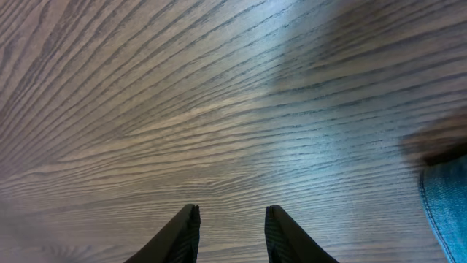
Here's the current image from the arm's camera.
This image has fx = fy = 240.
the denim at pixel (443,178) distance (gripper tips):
5 inches
